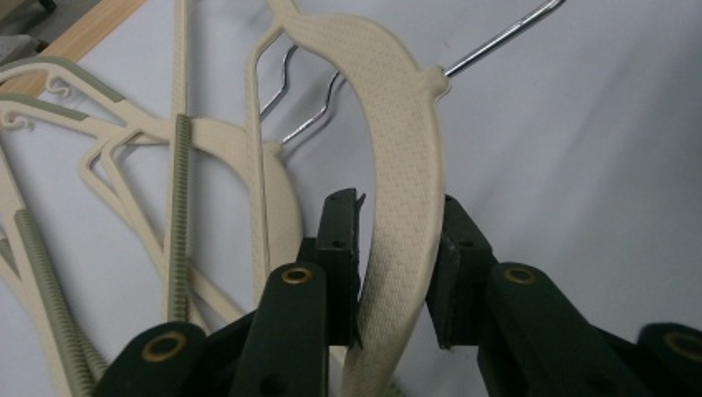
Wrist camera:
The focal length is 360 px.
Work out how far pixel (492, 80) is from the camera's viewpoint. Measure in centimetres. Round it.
~17 centimeters
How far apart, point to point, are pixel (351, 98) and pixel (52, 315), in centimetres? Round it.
~17 centimeters
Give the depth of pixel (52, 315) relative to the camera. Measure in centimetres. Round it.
~16 centimeters
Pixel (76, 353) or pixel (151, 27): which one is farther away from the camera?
pixel (151, 27)
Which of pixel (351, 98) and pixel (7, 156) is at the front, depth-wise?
pixel (351, 98)
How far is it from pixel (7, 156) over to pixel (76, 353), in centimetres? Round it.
~15 centimeters
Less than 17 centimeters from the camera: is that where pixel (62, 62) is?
no
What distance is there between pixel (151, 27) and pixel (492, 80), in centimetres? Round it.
~23 centimeters
